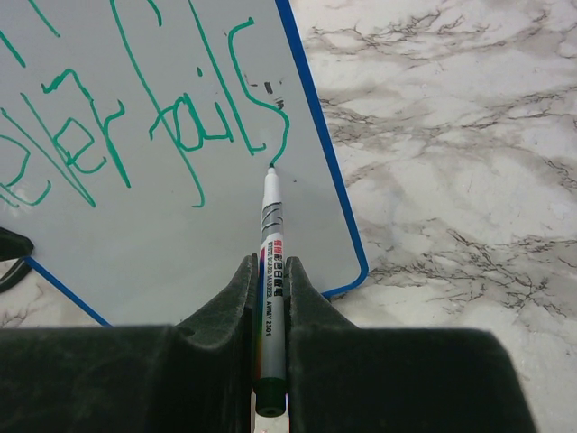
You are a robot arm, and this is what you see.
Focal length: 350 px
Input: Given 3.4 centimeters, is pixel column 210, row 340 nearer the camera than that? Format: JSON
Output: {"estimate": false}
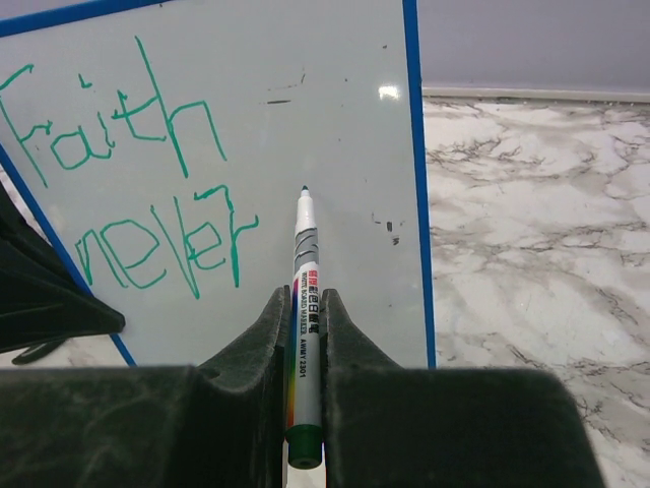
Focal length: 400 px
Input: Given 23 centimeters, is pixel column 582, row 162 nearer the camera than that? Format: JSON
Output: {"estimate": false}
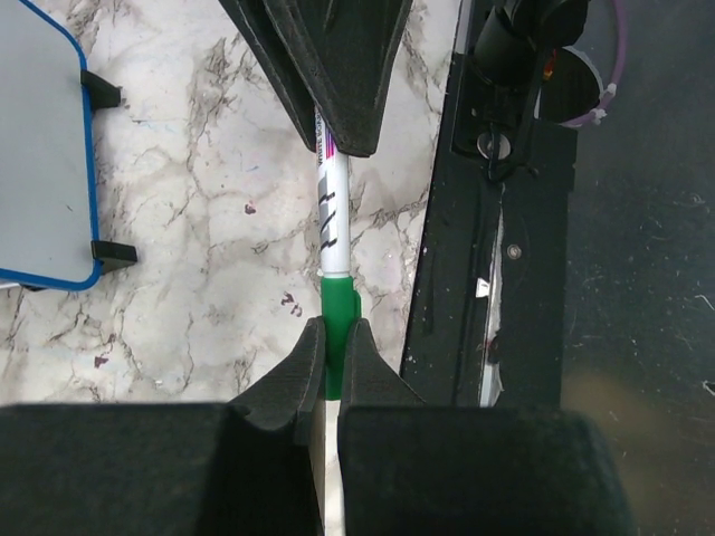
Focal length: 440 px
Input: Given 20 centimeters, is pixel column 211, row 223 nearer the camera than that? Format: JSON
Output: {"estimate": false}
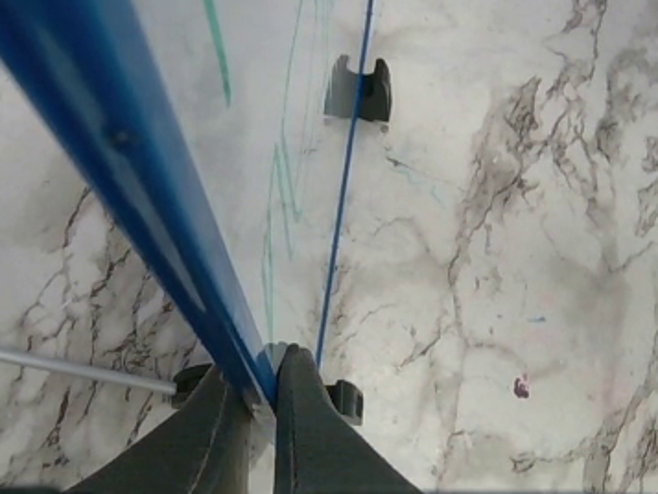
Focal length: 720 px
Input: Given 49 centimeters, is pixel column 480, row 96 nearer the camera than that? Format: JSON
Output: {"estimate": true}
